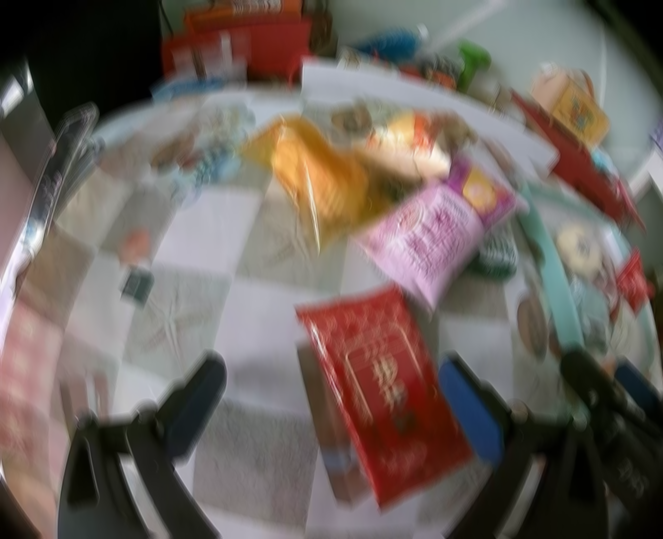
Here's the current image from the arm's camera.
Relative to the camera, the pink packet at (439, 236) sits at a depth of 12.3 centimeters.
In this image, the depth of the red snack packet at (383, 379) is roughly 11.5 centimeters.
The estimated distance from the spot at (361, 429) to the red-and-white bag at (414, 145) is 14.7 centimeters.
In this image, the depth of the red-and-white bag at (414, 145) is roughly 11.9 centimeters.
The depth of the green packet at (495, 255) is 14.3 centimeters.
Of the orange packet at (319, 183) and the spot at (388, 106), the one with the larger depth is the spot at (388, 106).
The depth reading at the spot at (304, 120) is 13.2 centimeters.
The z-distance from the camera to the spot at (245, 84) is 32.7 centimeters.
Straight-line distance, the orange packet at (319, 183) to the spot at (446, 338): 11.5 centimeters.
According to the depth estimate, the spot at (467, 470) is 10.5 centimeters from the camera.
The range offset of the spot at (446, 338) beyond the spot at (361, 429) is 3.4 centimeters.
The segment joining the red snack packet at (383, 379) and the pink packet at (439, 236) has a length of 7.8 centimeters.
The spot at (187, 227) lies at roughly 14.9 centimeters from the camera.
